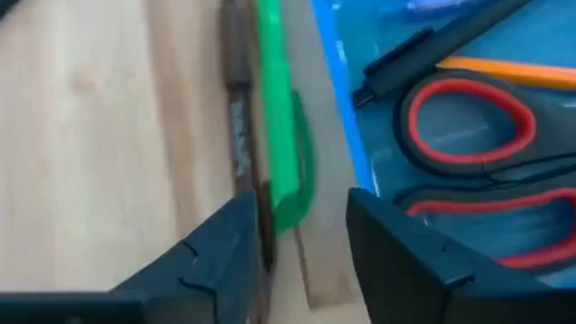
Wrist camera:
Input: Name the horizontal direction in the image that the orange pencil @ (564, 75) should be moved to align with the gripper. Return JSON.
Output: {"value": "left"}
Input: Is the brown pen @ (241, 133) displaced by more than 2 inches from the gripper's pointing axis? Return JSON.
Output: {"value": false}
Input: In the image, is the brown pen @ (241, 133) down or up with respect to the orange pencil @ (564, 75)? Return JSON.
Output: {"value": "down"}
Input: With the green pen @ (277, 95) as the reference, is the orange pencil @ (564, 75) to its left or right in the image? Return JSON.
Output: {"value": "right"}
